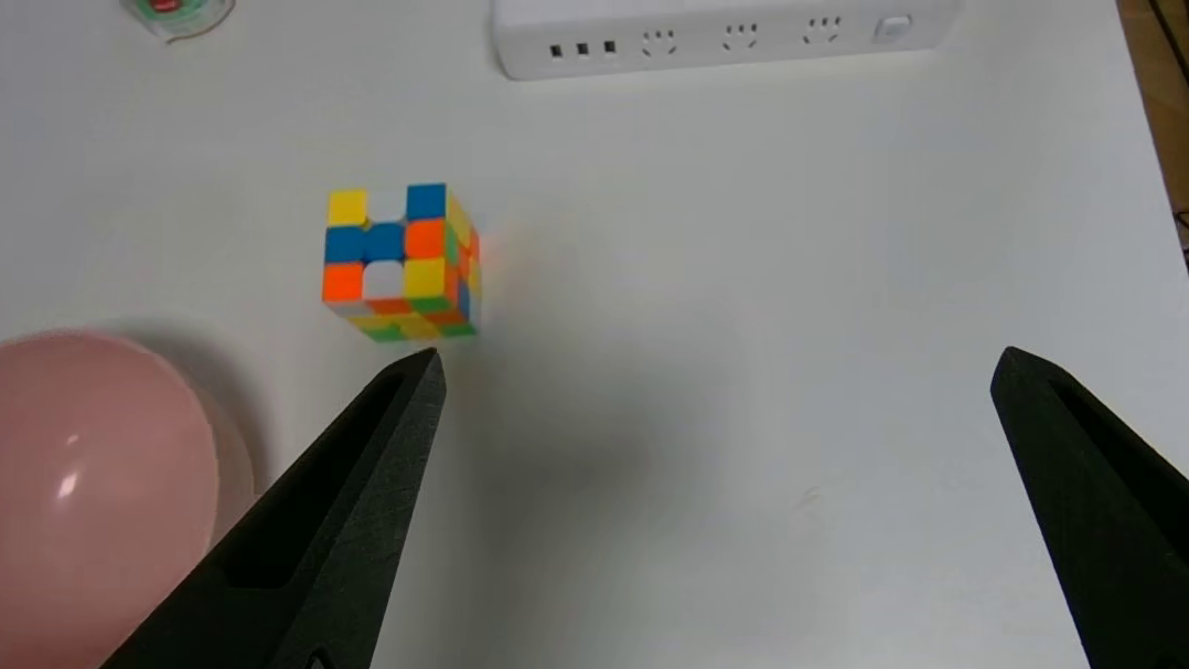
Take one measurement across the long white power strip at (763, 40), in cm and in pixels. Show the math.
Real size ≈ 24.0 cm
Edges: (491, 40), (942, 40)
Size in the image = 942 - 491 = 451 px
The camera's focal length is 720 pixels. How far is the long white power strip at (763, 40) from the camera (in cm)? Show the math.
Distance = focal length * real size / size in the image = 720 * 24.0 / 451 = 38.3 cm
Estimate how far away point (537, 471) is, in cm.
35.0
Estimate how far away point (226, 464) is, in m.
0.29
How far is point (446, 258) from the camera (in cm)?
31.6
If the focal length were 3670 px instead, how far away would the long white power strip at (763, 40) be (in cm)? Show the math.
Distance = focal length * real size / size in the image = 3670 * 24.0 / 451 = 195.3 cm
